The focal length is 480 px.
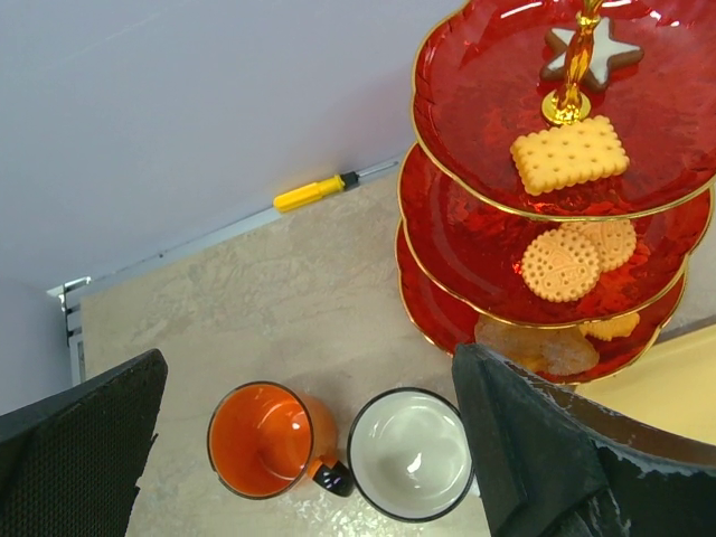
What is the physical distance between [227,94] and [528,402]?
1.277ft

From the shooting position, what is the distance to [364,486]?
33.4 centimetres

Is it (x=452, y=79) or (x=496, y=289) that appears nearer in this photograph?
(x=452, y=79)

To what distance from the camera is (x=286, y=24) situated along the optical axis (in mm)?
373

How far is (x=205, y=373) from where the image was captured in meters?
0.489

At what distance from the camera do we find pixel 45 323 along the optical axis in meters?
0.561

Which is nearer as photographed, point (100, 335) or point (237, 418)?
point (237, 418)

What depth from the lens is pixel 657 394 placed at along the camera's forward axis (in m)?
0.393

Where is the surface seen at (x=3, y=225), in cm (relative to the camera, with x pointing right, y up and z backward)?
(-35.2, 4.3, -46.2)

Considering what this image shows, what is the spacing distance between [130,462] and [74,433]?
0.030 m

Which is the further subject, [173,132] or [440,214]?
[173,132]

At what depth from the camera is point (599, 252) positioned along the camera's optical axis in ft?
1.050

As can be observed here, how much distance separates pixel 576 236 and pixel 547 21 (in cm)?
13.1

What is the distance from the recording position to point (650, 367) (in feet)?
1.313

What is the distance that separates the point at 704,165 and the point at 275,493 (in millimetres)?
344

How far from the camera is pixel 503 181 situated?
9.28 inches

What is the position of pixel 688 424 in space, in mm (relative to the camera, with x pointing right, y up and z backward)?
(259, -123, -381)
